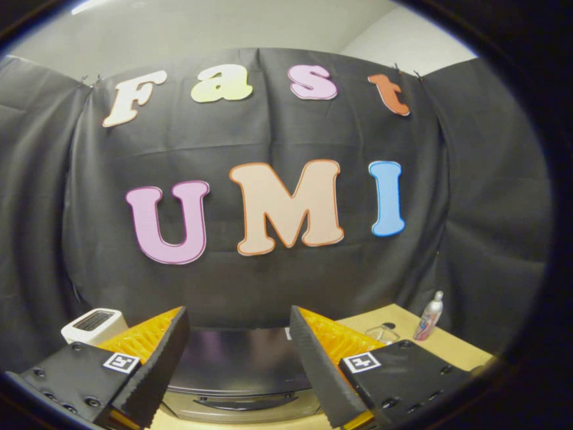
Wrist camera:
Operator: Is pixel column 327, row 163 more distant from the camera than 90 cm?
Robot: No.
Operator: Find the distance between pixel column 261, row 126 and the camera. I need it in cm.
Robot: It's about 64.5 cm away.
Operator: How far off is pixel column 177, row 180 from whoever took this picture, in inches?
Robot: It's about 23.6 in away.
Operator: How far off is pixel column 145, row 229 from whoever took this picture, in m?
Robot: Roughly 0.579 m.
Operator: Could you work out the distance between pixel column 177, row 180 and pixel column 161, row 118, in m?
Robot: Somewhere around 0.285 m.
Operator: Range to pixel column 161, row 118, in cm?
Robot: Somewhere near 58.3 cm.
